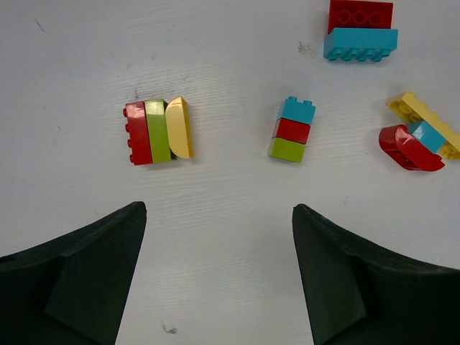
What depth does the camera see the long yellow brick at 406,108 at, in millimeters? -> The depth of the long yellow brick at 406,108 is 289 mm.
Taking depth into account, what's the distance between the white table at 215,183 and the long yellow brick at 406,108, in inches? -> The real-world distance between the white table at 215,183 and the long yellow brick at 406,108 is approximately 8.5 in.
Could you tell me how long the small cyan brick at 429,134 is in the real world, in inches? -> Based on the photo, the length of the small cyan brick at 429,134 is estimated at 1.4 in.
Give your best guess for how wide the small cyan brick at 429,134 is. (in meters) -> In reality, the small cyan brick at 429,134 is 0.019 m wide.
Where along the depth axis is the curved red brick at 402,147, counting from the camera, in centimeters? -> The depth of the curved red brick at 402,147 is 28.1 cm.
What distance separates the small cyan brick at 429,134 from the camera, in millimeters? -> From where the picture was taken, the small cyan brick at 429,134 is about 280 mm away.
